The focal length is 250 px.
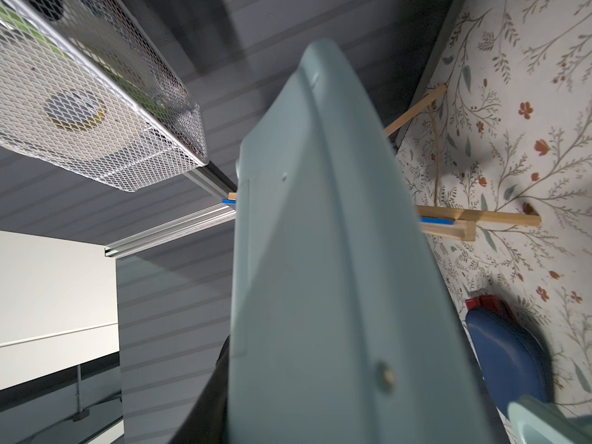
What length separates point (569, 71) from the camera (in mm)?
224

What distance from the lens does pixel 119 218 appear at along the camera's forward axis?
0.657 metres

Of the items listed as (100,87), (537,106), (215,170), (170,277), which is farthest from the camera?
(170,277)

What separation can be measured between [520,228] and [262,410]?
401 mm

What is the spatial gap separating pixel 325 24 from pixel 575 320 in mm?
439

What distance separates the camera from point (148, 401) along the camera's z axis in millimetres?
700

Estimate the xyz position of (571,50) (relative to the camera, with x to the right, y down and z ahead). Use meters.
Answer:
(0.230, -0.134, 0.218)

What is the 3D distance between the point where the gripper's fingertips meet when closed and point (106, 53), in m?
0.228

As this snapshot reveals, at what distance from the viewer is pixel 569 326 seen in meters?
0.307

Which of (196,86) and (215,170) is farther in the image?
(215,170)

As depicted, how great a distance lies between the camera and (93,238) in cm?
73.1

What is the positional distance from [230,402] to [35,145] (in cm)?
27.1

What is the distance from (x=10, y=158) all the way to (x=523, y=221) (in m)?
0.728

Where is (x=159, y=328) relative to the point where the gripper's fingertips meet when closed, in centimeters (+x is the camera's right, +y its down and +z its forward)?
(-41.1, 24.9, 64.3)

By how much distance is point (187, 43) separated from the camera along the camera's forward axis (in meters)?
0.291

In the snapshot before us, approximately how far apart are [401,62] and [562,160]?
0.276m

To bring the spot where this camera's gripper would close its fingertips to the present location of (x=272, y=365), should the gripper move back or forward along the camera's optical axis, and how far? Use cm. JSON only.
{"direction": "back", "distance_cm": 3.3}

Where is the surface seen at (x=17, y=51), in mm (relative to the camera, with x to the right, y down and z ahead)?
(-168, -96, 140)

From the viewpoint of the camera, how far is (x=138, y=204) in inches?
24.39

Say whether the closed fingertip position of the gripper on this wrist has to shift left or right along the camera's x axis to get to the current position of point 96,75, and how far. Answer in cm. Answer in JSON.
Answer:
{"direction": "left", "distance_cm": 13.1}

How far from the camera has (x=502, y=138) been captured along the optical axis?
1.030ft

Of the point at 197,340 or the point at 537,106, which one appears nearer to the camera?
the point at 537,106

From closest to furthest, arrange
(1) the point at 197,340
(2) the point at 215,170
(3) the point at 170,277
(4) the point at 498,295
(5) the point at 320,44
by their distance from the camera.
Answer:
(5) the point at 320,44
(4) the point at 498,295
(2) the point at 215,170
(1) the point at 197,340
(3) the point at 170,277

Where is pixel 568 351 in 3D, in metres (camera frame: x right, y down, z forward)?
(0.326, 0.144, 0.318)

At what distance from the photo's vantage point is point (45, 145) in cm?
20.6

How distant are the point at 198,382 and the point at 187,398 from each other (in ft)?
0.163

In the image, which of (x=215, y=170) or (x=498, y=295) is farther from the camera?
(x=215, y=170)
